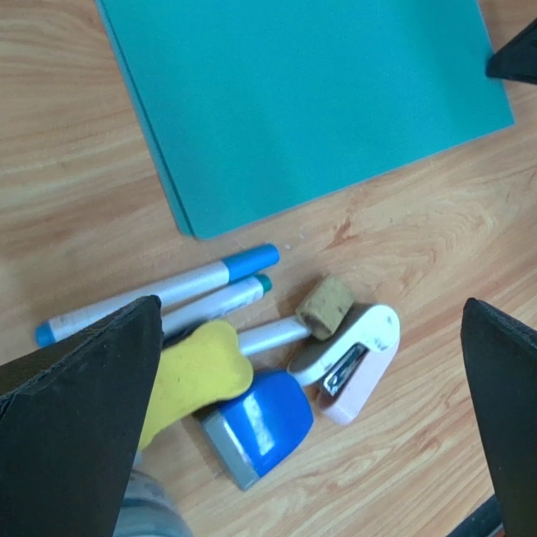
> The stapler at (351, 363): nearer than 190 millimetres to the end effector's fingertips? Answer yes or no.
Yes
